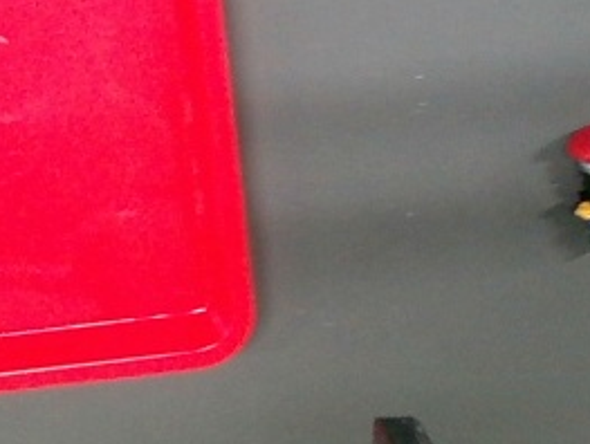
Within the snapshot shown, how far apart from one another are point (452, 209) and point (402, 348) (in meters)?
0.099

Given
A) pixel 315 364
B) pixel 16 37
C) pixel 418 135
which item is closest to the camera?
pixel 16 37

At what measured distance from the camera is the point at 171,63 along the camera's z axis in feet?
1.615

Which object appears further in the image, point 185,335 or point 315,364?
point 315,364

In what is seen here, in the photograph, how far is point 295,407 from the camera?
593 mm

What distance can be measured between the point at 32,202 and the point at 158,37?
127mm

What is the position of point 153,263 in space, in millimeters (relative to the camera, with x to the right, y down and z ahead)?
(-88, 25, 537)

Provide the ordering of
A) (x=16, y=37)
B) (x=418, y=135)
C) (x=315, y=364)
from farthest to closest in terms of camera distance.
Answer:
(x=315, y=364) → (x=418, y=135) → (x=16, y=37)

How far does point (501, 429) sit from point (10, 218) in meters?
0.356

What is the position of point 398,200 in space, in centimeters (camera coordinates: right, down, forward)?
(6.1, -1.4, 54.7)

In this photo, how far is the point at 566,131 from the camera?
547 mm

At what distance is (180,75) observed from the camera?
495mm

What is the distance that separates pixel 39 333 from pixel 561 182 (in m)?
0.339

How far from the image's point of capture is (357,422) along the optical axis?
604 millimetres

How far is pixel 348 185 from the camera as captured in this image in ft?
1.767

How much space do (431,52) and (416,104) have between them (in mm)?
32

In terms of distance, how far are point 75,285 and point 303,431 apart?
0.605 feet

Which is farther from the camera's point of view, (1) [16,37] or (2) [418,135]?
(2) [418,135]

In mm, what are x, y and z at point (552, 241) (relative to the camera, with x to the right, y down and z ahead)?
(159, 11, 573)

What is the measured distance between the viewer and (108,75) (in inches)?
19.28

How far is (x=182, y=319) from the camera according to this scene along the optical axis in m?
0.550

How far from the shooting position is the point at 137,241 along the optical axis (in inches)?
20.89
